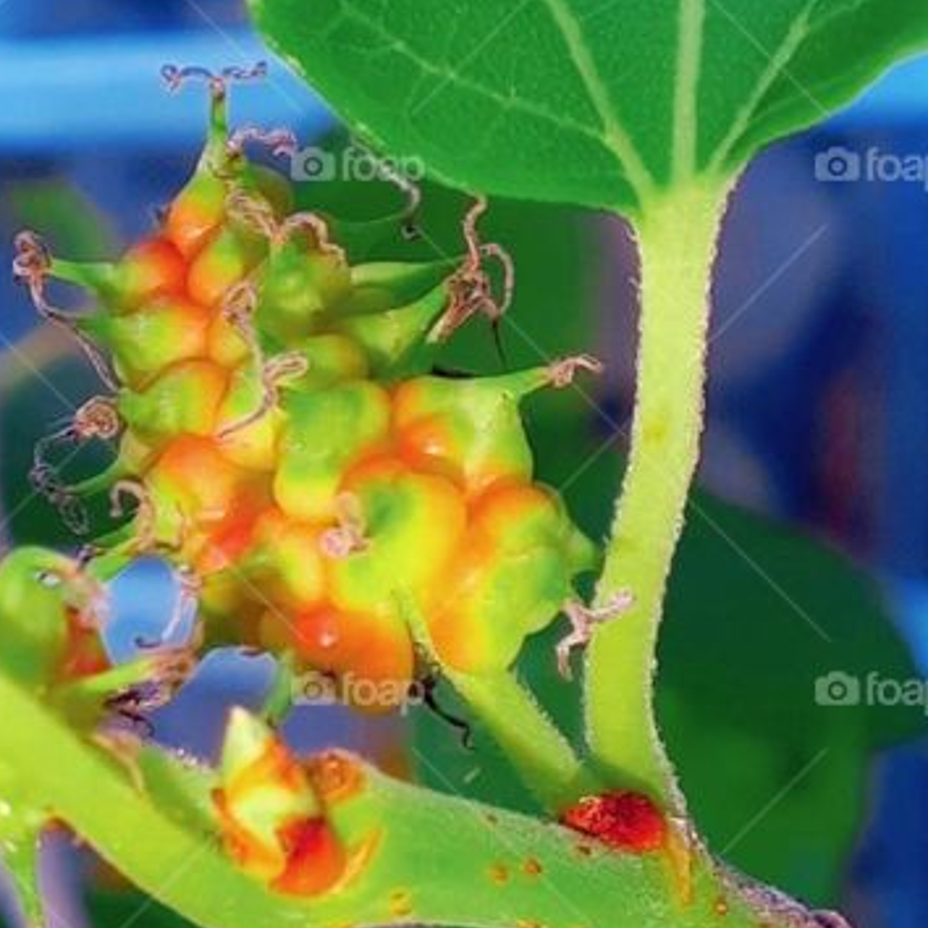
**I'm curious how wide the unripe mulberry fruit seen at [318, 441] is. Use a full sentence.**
The real width of the unripe mulberry fruit seen at [318, 441] is roughly 1.0cm.

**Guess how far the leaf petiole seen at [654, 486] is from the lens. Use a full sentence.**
The distance from the camera to the leaf petiole seen at [654, 486] comes out to 8.0cm.

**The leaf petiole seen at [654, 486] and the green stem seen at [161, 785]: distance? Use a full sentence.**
The leaf petiole seen at [654, 486] and the green stem seen at [161, 785] sit about 1.4cm from each other.

